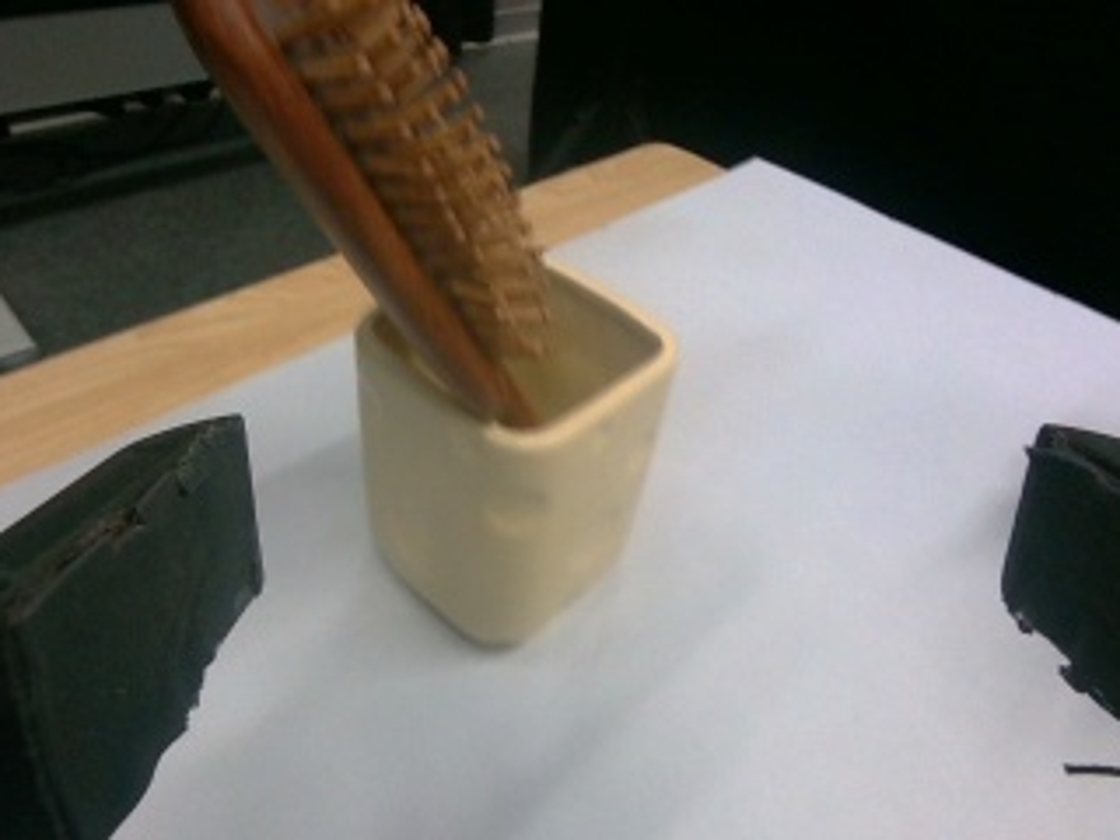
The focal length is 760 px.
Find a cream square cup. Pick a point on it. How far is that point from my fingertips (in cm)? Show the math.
Where the fingertips would meet: at (624, 471), depth ≈ 11.4 cm
Cream square cup: at (502, 502), depth ≈ 22.0 cm
Ahead = object depth - fingertip depth = 22.0 - 11.4 = 10.6 cm
Right of the fingertips ≈ -2.6 cm
Down from the fingertips ≈ 1.6 cm
Distance = √(ahead² + right² + down²) = √(10.6² + (-2.6)² + 1.6²) = 11.0 cm
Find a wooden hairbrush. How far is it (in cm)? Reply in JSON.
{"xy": [341, 82], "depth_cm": 14.1}
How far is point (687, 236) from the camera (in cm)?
52.8
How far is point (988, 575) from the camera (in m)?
0.336
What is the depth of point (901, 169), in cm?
103.7
